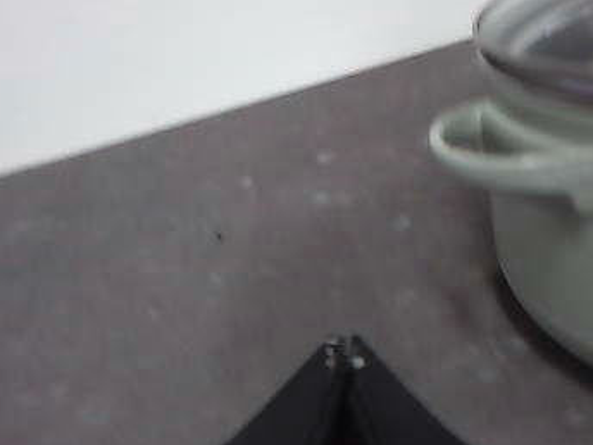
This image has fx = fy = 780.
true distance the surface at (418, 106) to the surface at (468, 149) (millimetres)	359
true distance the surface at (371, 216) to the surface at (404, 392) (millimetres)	406
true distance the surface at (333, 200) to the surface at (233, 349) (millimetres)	162
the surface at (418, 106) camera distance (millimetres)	667
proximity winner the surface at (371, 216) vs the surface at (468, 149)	surface at (468, 149)
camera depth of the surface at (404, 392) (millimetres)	109
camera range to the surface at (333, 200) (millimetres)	548
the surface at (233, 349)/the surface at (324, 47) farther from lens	surface at (324, 47)
